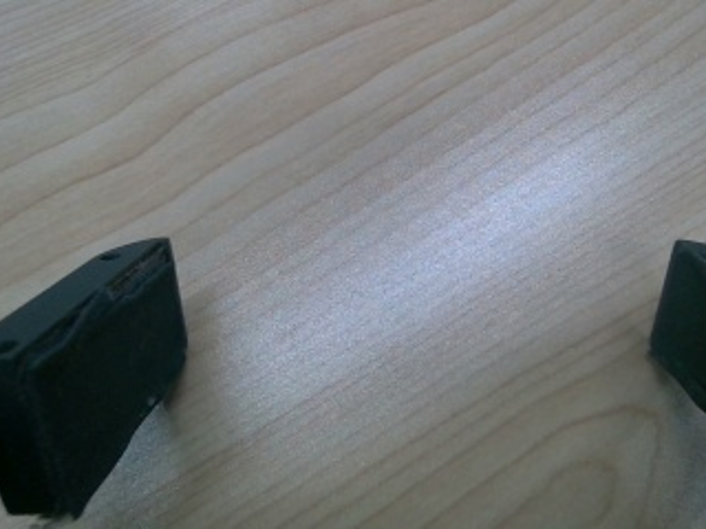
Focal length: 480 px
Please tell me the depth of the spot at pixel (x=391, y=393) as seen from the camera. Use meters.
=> 0.093
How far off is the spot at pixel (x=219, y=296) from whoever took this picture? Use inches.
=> 4.1
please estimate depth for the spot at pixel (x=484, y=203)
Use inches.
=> 4.2
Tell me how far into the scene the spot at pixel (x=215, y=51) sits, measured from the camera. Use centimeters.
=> 12.9
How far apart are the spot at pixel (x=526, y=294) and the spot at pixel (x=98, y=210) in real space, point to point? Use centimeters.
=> 9.7
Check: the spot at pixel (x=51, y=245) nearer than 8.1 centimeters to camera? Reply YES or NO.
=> NO
